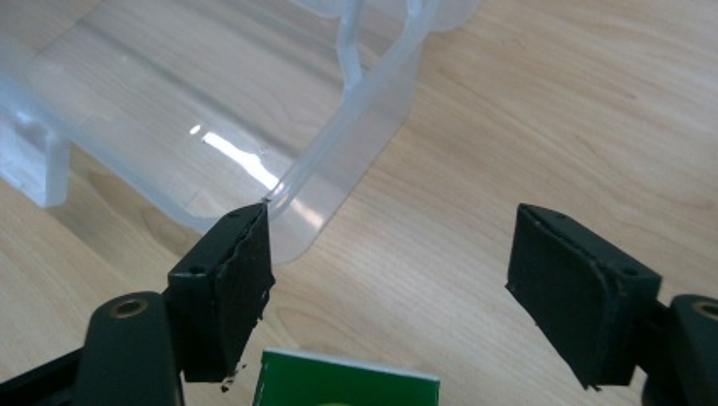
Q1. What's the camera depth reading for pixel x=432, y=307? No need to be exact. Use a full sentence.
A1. From the lens, pixel x=432, y=307 is about 23 cm away.

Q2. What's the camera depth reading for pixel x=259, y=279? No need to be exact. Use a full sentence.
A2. From the lens, pixel x=259, y=279 is about 9 cm away.

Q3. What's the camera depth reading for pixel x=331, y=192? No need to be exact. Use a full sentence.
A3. From the lens, pixel x=331, y=192 is about 23 cm away.

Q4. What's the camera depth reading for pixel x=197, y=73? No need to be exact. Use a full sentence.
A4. From the lens, pixel x=197, y=73 is about 31 cm away.

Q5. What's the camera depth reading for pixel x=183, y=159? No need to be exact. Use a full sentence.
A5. From the lens, pixel x=183, y=159 is about 28 cm away.

